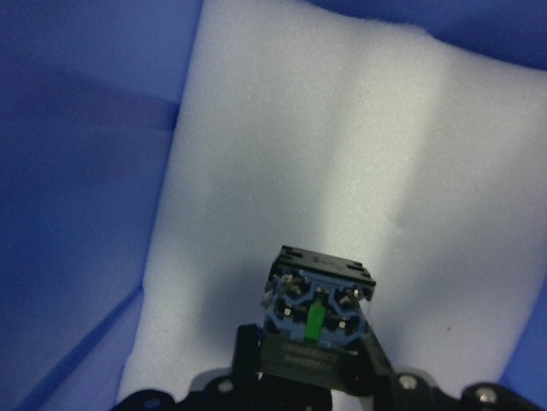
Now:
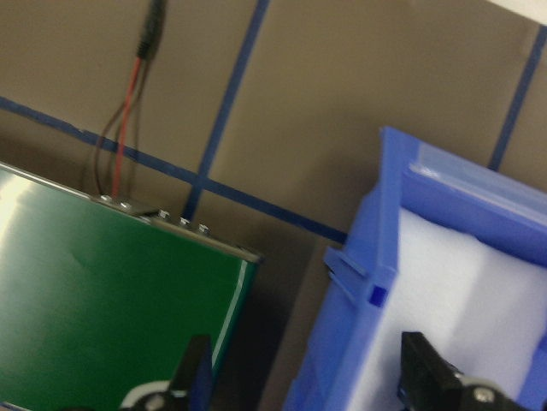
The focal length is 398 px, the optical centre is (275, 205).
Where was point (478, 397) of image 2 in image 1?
on the gripper
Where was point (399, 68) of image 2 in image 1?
out of view
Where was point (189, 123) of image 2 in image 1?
out of view
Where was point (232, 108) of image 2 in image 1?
out of view
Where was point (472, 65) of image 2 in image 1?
out of view
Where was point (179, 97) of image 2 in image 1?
out of view
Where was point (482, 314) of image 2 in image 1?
[452, 186]
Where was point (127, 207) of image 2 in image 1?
out of view
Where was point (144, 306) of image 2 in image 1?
out of view
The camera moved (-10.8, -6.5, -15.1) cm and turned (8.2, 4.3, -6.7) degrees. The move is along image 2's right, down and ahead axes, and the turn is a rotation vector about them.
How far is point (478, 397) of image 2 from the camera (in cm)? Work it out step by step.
Match in image 1: it moves with the camera, so can't triangulate
Depth ≈ 10.3 cm
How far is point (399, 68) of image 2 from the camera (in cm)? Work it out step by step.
Match in image 1: out of view, so can't triangulate
Depth ≈ 34.7 cm
